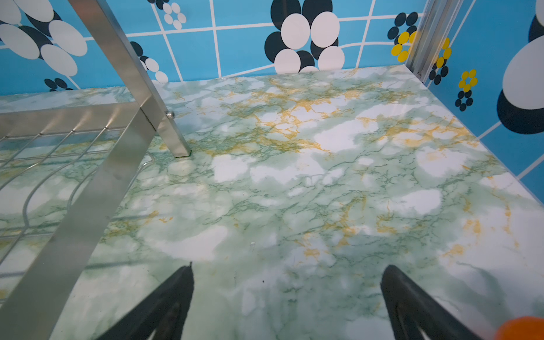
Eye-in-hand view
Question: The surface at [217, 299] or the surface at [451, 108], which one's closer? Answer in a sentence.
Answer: For the surface at [451, 108] versus the surface at [217, 299], closer to the camera is the surface at [217, 299].

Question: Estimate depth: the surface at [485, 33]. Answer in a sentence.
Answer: Along the camera's viewing axis, the surface at [485, 33] is 287 mm out.

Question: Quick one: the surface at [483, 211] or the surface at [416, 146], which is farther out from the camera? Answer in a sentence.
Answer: Comparing the surface at [483, 211] and the surface at [416, 146], the more distant object is the surface at [416, 146].

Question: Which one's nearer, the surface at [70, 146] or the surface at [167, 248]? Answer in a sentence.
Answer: Of the surface at [70, 146] and the surface at [167, 248], the one in front from the camera's view is the surface at [167, 248].

